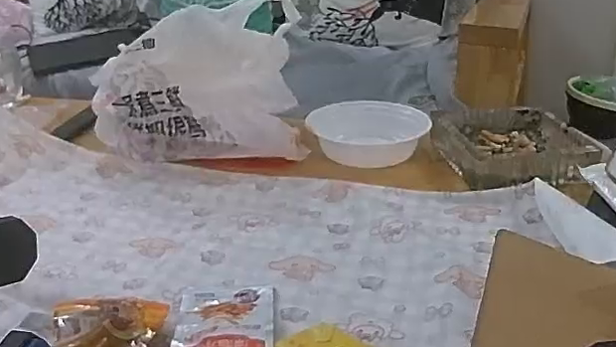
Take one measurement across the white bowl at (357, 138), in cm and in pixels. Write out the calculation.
True size ≈ 12.4 cm
Opposite edges: (315, 134), (425, 134)
Size in the image = 425 − 315 = 110 px
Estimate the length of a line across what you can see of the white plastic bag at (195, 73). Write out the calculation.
True size ≈ 16.1 cm
Opposite edges: (191, 6), (201, 158)
Size in the image = √((201 − 191)² + (158 − 6)²) = 152 px
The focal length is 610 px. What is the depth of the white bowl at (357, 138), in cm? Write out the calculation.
Distance = focal length × true size / size in the image = 610 × 12.4 / 110 = 68.8 cm
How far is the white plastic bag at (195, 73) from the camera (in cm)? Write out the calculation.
Distance = focal length × true size / size in the image = 610 × 16.1 / 152 = 64.6 cm
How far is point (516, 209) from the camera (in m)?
0.551
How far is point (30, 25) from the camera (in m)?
1.983
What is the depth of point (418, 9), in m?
1.597
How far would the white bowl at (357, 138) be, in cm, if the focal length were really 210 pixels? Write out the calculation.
Distance = focal length × true size / size in the image = 210 × 12.4 / 110 = 23.7 cm
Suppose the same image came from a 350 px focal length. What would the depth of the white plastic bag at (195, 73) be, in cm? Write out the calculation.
Distance = focal length × true size / size in the image = 350 × 16.1 / 152 = 37.1 cm
